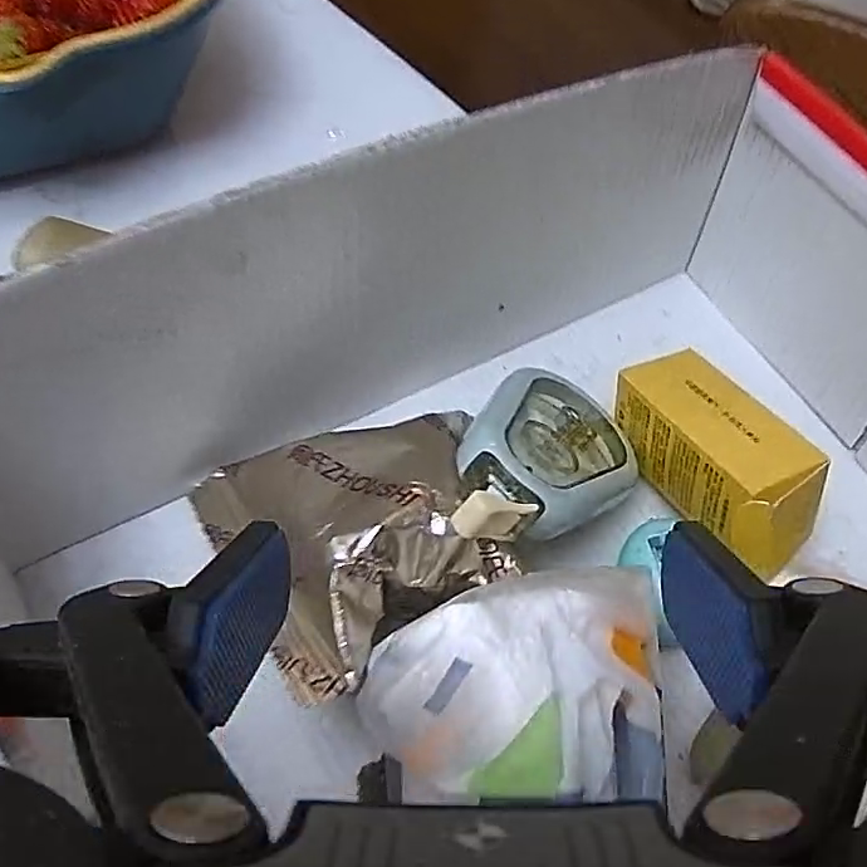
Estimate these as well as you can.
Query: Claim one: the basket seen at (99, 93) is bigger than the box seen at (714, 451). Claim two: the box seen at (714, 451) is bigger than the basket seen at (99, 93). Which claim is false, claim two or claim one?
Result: claim two
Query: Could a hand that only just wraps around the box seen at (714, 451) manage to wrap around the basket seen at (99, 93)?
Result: no
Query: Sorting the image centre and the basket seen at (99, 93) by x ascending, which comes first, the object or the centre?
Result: the object
